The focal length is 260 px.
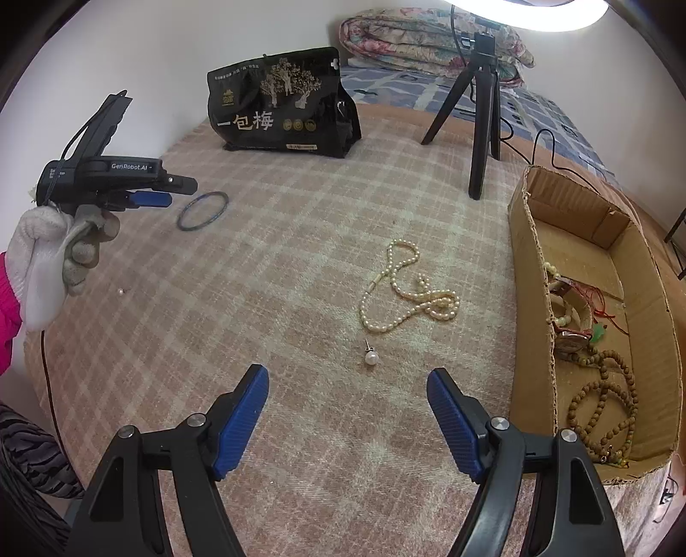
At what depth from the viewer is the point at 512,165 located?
0.961 feet

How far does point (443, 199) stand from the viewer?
251 millimetres

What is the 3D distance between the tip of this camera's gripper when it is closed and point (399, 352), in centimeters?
5.4

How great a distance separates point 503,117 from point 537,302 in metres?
0.63

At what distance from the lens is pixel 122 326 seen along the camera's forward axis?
0.20m

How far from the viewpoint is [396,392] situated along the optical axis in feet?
0.52

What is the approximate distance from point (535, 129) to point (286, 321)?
0.74 meters

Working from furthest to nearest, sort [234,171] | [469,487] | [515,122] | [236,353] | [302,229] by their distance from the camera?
[515,122]
[234,171]
[302,229]
[236,353]
[469,487]

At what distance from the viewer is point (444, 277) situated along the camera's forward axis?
0.655 feet

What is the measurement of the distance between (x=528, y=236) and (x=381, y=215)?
0.443ft

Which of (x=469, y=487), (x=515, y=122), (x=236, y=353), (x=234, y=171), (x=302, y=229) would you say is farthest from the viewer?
(x=515, y=122)

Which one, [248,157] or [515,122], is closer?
[248,157]

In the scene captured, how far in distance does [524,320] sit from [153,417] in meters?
0.29

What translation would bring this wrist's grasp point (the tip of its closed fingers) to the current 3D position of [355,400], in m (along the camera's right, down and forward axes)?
(0.005, 0.028, 0.028)

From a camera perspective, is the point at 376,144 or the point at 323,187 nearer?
the point at 323,187

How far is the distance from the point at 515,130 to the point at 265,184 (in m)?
0.56

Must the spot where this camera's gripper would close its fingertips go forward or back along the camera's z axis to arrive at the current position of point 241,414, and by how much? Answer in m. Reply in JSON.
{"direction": "back", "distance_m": 0.051}

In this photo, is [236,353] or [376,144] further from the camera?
[376,144]

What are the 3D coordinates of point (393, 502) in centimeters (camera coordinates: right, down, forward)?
(2.8, 12.2, 12.0)

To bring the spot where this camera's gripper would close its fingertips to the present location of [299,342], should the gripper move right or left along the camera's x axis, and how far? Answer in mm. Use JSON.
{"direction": "left", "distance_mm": 33}

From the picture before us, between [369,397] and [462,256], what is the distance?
0.458ft

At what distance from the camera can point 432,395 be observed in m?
0.10

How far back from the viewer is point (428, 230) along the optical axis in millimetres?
227

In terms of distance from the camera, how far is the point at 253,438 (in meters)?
0.15

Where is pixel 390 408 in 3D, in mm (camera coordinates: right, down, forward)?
(28, 69, 152)

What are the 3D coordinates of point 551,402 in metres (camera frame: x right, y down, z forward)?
(0.096, 0.049, 0.087)

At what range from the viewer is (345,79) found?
0.64 m
